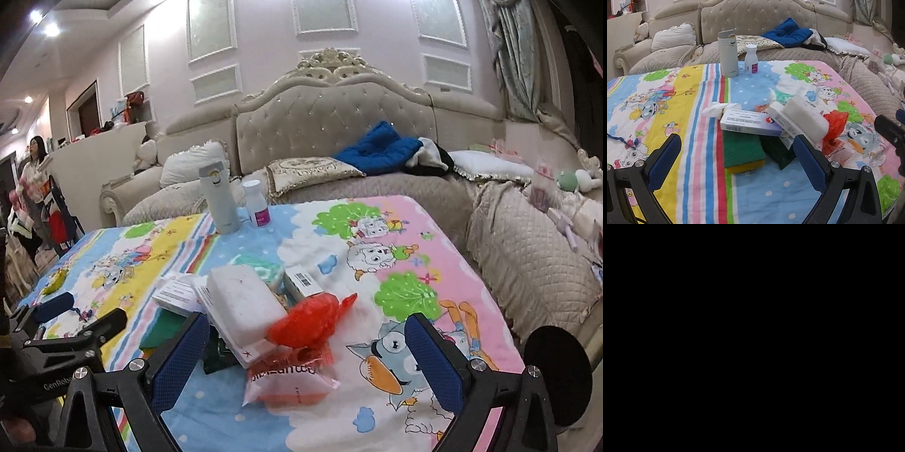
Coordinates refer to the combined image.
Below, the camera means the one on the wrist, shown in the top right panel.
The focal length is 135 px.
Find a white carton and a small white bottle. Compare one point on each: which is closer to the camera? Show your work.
White carton: pixel (750, 123), depth ≈ 23.3 cm
Small white bottle: pixel (751, 59), depth ≈ 46.3 cm
Compare the depths: 23.3 < 46.3
Closer: white carton
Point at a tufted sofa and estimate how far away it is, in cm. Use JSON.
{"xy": [756, 13], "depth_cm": 128.3}
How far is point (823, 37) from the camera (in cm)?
142.3
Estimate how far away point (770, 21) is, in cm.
131.9
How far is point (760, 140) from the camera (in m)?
0.247
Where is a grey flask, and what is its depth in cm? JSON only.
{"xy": [727, 54], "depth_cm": 42.8}
